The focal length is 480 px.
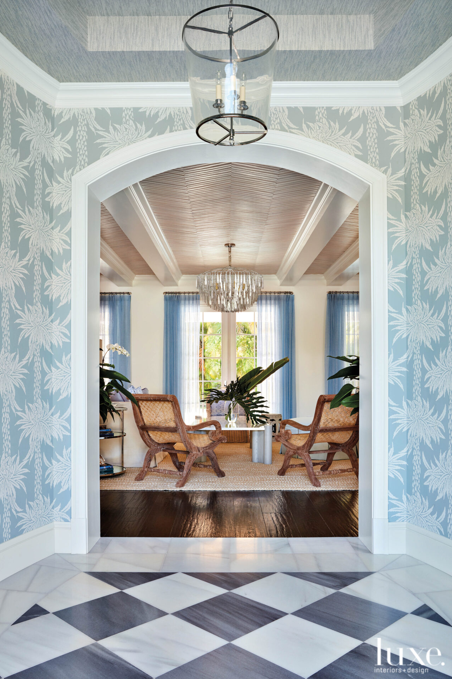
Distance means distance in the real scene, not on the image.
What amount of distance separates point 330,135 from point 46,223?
180cm

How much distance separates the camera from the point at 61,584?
2406 mm

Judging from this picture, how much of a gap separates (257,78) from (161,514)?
9.89 ft

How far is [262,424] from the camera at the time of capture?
508 centimetres

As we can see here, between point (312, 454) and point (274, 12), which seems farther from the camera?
point (312, 454)

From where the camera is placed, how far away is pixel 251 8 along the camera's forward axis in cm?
158

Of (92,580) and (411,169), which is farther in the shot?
(411,169)

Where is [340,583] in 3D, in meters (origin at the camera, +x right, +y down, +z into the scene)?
(0.57, 1.22, 2.42)

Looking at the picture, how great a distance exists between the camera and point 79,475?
9.33ft

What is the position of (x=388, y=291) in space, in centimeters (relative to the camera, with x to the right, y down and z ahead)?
(97, -29, 288)

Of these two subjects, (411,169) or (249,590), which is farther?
(411,169)

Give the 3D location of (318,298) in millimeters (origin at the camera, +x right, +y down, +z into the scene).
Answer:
(1633, -715, 8466)

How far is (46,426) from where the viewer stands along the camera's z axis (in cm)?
282

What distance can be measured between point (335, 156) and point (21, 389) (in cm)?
228

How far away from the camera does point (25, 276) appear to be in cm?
266

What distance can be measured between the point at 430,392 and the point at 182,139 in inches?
81.9

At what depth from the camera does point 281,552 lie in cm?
285

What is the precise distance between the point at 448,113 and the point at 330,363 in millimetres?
6016

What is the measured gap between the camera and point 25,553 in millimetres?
2608

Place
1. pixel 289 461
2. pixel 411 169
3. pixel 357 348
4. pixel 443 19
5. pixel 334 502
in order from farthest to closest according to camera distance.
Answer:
1. pixel 357 348
2. pixel 289 461
3. pixel 334 502
4. pixel 411 169
5. pixel 443 19

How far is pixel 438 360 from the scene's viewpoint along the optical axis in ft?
8.64

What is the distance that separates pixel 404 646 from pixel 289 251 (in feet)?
16.7

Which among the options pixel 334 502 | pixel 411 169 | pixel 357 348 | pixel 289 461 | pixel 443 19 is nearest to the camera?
pixel 443 19
